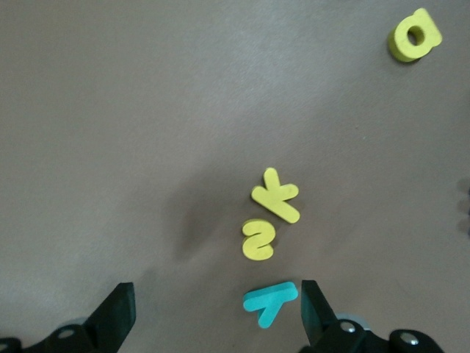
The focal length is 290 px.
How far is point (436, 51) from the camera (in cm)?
17.3
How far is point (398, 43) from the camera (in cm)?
16.7
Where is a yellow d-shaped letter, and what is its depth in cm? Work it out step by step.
Position in the image: (413, 35)
Endpoints: (401, 21), (425, 55)
Apparent size = √((425 - 401)² + (55 - 21)²) = 42 px
Actual size ≈ 2.5 cm
Depth = focal length · actual size / apparent size = 290 · 2.5 / 42 = 17.3 cm
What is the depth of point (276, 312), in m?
0.181
